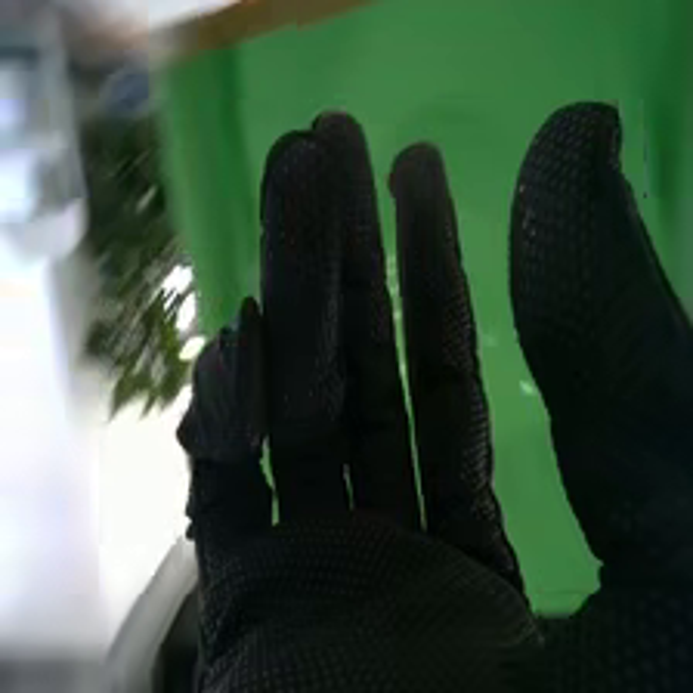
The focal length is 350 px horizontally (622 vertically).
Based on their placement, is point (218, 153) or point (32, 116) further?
point (32, 116)

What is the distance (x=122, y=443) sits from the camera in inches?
100.01

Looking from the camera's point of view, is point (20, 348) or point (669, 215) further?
point (20, 348)

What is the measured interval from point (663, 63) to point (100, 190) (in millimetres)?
2902

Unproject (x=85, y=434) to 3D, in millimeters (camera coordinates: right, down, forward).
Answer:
(-1759, 339, 2299)

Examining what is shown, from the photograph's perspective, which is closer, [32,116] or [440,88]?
[440,88]

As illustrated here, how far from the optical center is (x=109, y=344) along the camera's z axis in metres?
2.442

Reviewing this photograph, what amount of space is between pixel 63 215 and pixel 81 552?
1.262m

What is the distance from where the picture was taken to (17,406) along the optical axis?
2204mm

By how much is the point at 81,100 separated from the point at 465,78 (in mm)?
2474

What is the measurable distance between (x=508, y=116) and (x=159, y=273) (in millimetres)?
2337

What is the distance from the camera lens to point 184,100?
112.2 centimetres

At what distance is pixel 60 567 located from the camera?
233.7 cm

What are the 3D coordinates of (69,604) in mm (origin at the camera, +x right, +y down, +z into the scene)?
(-1916, 1003, 2367)

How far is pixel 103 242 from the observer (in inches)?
93.04

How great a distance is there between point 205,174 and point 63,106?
1.563 m

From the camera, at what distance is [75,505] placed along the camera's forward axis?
229.1 cm

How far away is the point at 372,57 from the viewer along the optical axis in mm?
1114

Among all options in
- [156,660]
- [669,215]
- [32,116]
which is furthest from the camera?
[156,660]

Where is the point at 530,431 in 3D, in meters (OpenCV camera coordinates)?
(0.624, 0.170, 1.202)

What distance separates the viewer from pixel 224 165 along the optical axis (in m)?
1.150

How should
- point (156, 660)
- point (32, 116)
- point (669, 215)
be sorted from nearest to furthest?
point (669, 215)
point (32, 116)
point (156, 660)

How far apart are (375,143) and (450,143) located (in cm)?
23.9
